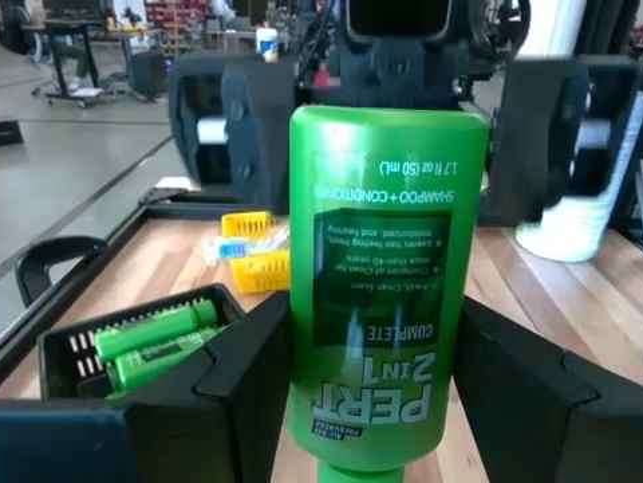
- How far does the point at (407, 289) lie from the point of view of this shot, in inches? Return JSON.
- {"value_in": 3.1}
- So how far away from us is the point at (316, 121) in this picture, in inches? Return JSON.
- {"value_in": 3.0}
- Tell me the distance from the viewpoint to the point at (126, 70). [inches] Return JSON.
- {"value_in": 218.8}
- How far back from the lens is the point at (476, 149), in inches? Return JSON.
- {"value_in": 3.0}
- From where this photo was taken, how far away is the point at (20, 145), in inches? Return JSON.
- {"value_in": 158.4}
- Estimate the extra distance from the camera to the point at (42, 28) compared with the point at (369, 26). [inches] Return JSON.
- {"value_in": 184.8}
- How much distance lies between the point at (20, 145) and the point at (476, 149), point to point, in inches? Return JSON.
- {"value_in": 193.2}
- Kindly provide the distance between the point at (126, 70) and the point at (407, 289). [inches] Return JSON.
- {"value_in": 251.9}
